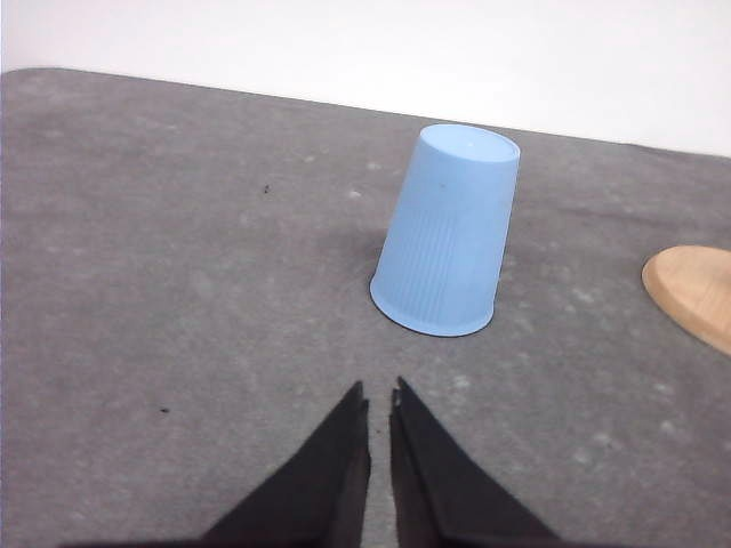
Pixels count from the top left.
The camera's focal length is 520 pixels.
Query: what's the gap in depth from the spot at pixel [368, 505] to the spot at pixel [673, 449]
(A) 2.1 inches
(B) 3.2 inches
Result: A
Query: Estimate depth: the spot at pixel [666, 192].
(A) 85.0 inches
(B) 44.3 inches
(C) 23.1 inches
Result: C
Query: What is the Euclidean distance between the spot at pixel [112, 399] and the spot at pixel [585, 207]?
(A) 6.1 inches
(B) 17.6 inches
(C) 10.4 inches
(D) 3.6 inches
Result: B
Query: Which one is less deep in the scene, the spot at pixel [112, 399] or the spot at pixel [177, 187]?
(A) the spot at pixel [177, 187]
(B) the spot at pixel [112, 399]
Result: B
